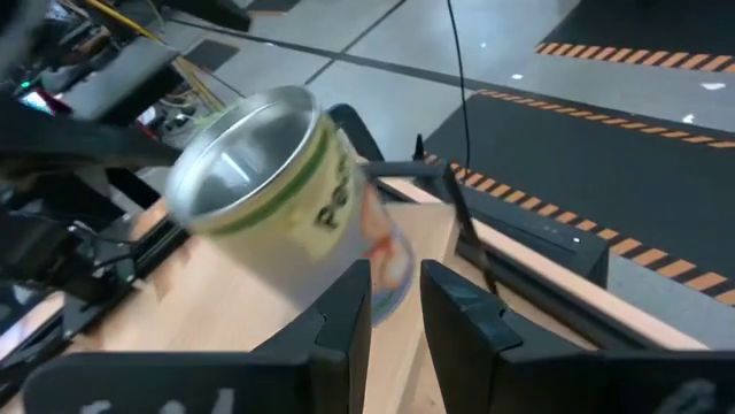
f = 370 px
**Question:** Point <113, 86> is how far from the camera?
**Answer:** 83.8 cm

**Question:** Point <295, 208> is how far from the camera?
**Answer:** 12.4 cm

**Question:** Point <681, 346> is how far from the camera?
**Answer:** 23.2 cm

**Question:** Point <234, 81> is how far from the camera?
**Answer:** 342.1 cm

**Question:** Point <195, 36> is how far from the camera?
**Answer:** 456.2 cm

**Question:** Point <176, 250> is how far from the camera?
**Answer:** 57.5 cm

